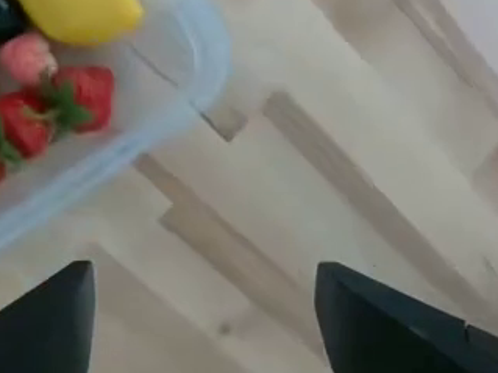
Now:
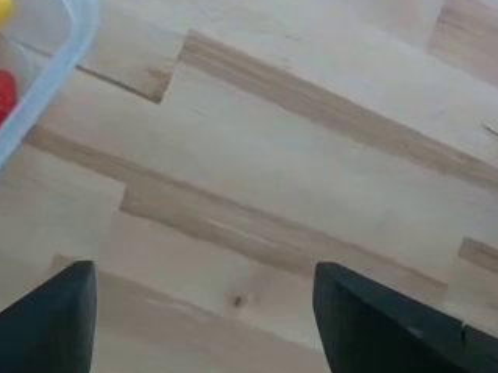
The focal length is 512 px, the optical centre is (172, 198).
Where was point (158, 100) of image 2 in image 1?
[228, 139]
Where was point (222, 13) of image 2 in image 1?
[313, 81]
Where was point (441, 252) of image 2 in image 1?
hidden
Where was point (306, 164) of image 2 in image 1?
[328, 238]
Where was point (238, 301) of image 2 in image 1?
[226, 330]
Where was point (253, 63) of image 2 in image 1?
[321, 135]
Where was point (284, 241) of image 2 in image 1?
[283, 294]
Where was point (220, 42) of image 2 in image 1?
[301, 107]
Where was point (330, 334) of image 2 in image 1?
on the gripper
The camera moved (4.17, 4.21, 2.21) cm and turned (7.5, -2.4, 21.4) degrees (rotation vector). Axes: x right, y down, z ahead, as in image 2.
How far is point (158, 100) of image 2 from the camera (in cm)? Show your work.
Match in image 1: (228, 139)
Lens distortion: small
With the camera's turn undone = (228, 139) rotated by (-7.5, 2.4, -21.4) degrees = (236, 184)
Disparity in y = 184 - 100 = 84 px
Pixels from centre = 184 - 198 = -14 px
Depth = (focal length * move down - pixels from centre * move ahead) / disparity = (512 * 4.21 - (-14) * 2.21) / 84 = (2155.52 - (-30.94)) / 84 = 2186.46 / 84 = 26.0 cm
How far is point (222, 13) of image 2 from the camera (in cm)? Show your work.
Match in image 1: (313, 81)
Lens distortion: small
With the camera's turn undone = (313, 81) rotated by (-7.5, 2.4, -21.4) degrees = (292, 101)
Disparity in y = 101 - 13 = 88 px
Pixels from centre = 101 - 198 = -97 px
Depth = (focal length * move down - pixels from centre * move ahead) / disparity = (512 * 4.21 - (-97) * 2.21) / 88 = (2155.52 - (-214.37)) / 88 = 2369.89 / 88 = 26.9 cm
